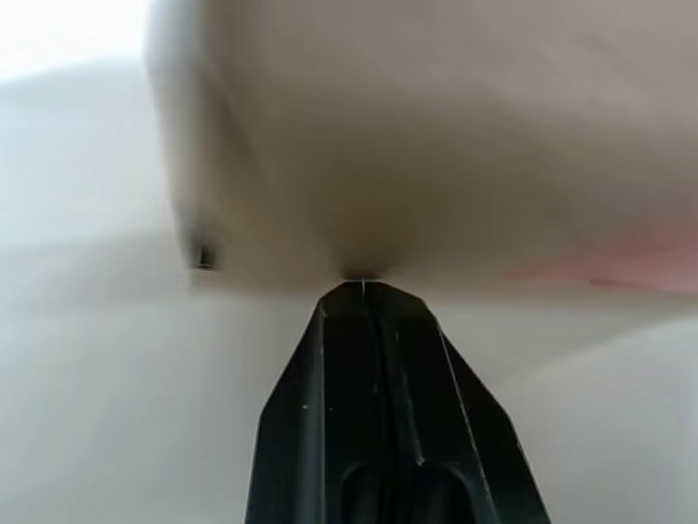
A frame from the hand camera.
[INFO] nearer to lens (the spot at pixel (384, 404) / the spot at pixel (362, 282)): the spot at pixel (384, 404)
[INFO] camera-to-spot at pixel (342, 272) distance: 3 inches
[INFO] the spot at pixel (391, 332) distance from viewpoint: 3 inches
